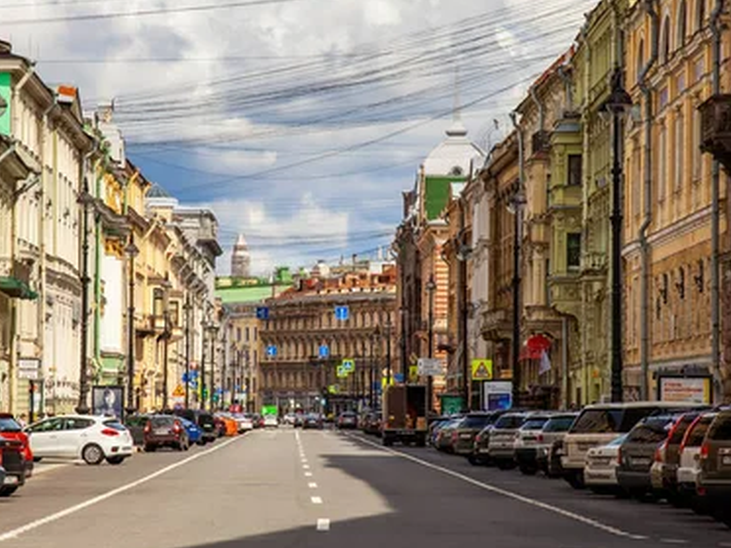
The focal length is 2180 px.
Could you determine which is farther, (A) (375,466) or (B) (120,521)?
(A) (375,466)

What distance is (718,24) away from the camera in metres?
59.8

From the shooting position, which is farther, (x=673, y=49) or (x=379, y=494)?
(x=673, y=49)

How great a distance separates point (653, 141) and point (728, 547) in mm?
49781

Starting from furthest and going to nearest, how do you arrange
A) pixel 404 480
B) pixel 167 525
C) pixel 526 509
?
pixel 404 480 > pixel 526 509 > pixel 167 525

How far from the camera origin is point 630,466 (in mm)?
36970

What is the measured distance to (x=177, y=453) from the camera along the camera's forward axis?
251ft

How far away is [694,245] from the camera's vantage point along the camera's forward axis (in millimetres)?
65222

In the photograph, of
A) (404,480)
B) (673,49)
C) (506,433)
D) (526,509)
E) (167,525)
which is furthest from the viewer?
(673,49)

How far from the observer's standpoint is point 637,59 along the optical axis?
7742cm

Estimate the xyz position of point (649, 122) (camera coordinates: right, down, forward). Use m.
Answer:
(9.54, -5.11, 73.85)

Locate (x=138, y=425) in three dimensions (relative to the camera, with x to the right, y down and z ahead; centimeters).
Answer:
(-824, 551, 7893)

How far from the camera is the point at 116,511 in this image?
31603 mm

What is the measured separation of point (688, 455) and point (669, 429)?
4039 mm

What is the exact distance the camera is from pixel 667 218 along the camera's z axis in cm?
7054

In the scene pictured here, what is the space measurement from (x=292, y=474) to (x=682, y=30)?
24.7m

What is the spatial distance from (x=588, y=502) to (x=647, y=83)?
37.4 metres

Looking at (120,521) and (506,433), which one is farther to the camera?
(506,433)

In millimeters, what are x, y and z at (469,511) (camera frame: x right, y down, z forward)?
(1556, 3570, 32827)

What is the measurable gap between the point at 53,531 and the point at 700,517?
1086cm

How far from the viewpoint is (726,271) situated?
192 feet

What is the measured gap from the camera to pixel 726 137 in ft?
178

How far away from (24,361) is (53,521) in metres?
32.4
